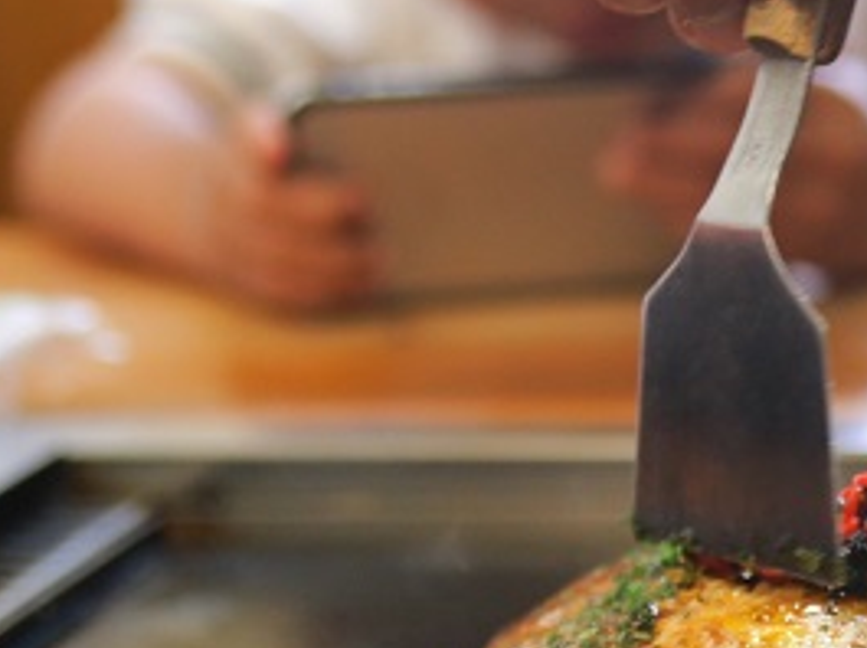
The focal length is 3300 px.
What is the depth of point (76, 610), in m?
0.80
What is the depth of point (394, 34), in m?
1.17
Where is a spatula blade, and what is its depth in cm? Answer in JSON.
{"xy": [737, 410], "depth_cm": 65.7}
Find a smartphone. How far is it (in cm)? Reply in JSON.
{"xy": [495, 175], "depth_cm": 98.5}
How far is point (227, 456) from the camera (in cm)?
84.8
